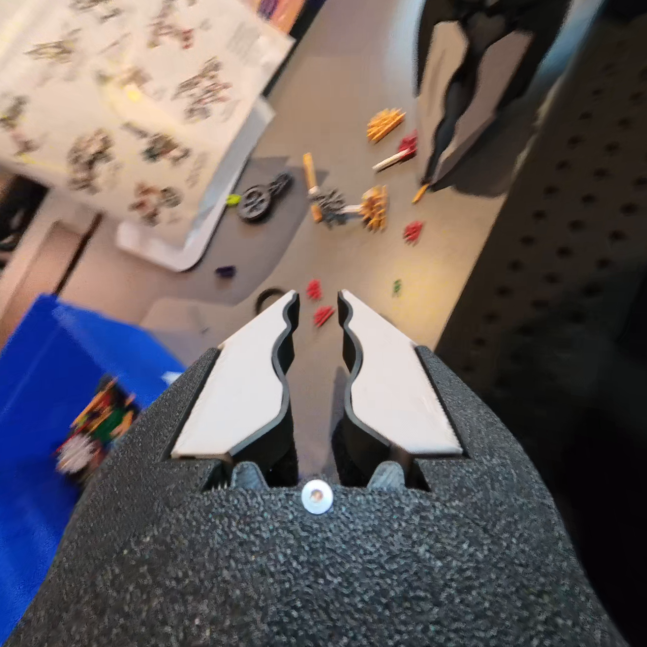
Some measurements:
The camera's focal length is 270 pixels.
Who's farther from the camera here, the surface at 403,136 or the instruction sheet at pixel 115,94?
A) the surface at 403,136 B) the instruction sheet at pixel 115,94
A)
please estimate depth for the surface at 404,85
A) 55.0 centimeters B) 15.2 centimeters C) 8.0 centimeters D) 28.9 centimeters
D)
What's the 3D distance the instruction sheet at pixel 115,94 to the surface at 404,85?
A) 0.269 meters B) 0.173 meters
A)
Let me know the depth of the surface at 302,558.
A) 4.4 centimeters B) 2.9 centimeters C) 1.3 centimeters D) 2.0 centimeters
A)
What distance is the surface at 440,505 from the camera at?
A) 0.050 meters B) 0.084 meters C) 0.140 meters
A)
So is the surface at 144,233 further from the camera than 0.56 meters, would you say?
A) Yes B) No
B)
